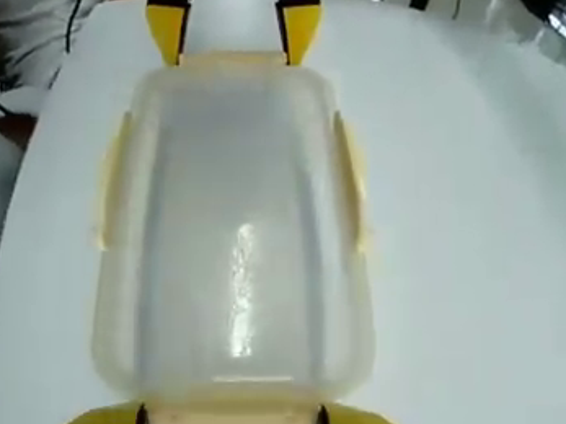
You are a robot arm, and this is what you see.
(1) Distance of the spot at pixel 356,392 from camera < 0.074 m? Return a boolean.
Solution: false
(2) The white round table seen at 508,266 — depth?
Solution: 0.239 m
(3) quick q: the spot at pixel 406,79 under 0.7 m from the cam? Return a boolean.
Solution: true
